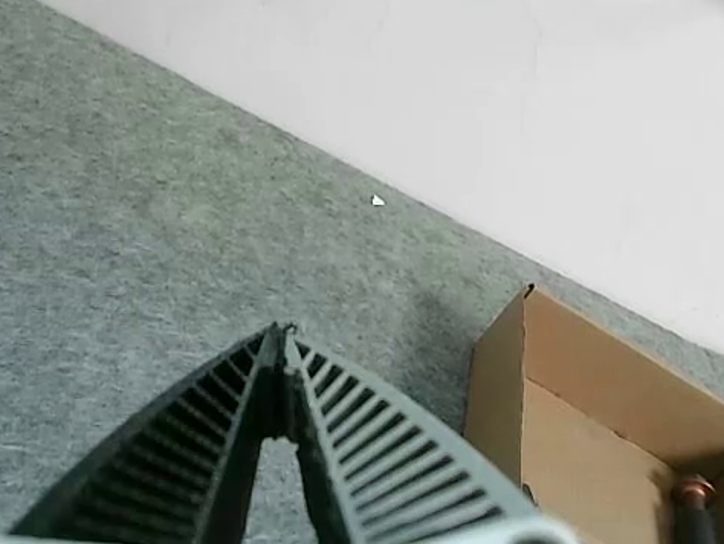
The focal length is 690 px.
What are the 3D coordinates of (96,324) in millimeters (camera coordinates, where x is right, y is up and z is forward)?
(-104, -21, 267)

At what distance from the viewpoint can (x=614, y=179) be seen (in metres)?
0.478

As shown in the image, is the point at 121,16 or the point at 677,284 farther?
the point at 677,284

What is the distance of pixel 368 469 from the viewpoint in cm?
9.3

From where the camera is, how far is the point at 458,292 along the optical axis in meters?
0.424

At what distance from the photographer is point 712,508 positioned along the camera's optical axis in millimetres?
384

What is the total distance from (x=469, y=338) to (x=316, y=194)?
0.127 m

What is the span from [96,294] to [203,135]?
0.161m

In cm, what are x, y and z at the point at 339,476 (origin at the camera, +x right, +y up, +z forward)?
(-0.3, -2.7, 9.2)

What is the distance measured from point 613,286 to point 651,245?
0.042m

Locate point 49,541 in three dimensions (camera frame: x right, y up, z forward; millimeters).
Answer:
(-35, -30, 77)

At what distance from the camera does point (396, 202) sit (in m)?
0.470

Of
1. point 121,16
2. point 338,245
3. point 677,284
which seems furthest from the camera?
point 677,284

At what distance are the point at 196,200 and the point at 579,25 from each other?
25.4cm

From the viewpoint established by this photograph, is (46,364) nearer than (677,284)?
Yes

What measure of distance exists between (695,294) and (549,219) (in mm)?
128

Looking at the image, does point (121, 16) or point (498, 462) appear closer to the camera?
point (498, 462)

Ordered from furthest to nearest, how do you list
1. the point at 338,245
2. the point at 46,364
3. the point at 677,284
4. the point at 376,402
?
the point at 677,284
the point at 338,245
the point at 46,364
the point at 376,402

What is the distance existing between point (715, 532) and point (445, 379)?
0.162 meters

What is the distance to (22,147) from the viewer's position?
1.047 feet

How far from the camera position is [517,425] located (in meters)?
0.277

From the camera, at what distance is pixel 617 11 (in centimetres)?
41.4

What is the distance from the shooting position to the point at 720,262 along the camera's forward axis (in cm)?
51.0
